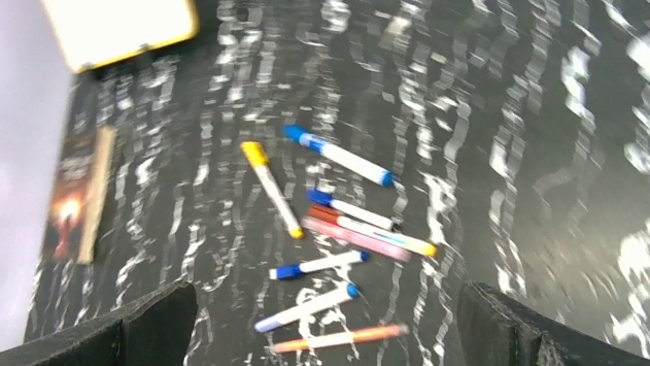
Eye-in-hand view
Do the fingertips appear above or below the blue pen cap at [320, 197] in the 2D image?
Below
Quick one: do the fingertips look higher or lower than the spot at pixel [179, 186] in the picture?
Lower
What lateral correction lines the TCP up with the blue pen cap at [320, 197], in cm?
1.7cm left
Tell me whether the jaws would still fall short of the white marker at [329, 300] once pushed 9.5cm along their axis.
Yes
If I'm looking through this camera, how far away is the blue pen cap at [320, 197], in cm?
45.1cm
